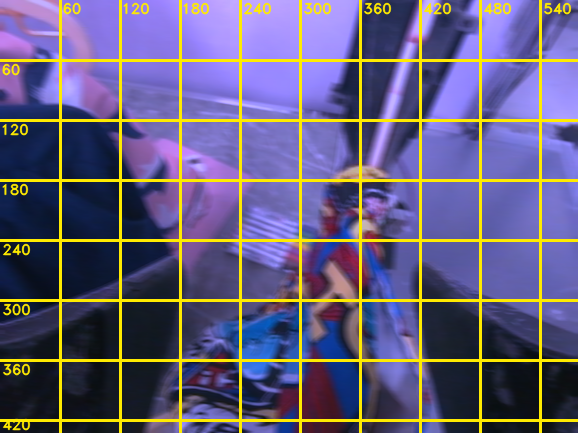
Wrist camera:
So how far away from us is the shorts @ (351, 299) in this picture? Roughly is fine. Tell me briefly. Around 163mm.
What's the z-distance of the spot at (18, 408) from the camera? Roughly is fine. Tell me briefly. About 68mm.
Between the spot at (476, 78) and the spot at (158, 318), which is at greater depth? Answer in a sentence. The spot at (476, 78) is further away.
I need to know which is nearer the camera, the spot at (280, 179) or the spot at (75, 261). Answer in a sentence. That's the spot at (75, 261).
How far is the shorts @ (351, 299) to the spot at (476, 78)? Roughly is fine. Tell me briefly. Estimated: 796mm.
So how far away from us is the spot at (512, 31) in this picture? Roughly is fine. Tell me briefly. 688mm from the camera.
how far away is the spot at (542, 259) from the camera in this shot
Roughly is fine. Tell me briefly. Somewhere near 692mm.
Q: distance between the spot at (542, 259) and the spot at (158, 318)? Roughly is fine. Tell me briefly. Roughly 766mm.
